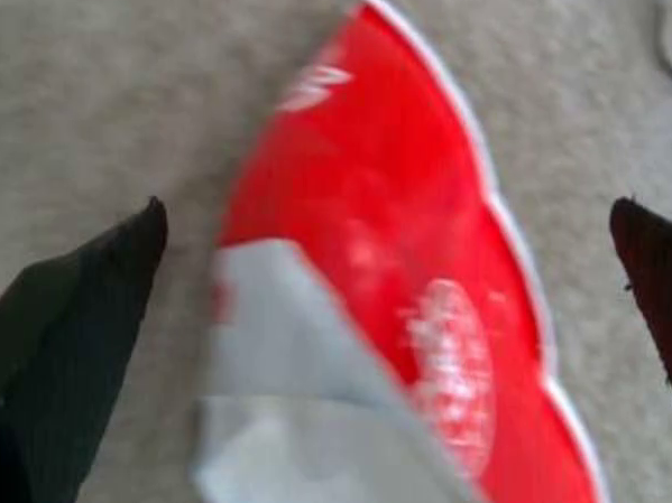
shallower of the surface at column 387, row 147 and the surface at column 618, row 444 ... The surface at column 387, row 147.
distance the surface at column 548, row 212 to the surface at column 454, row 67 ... 6 cm.
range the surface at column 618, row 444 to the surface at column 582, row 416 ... 2 cm.
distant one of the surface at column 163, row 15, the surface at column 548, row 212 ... The surface at column 548, row 212.
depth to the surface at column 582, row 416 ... 22 cm.
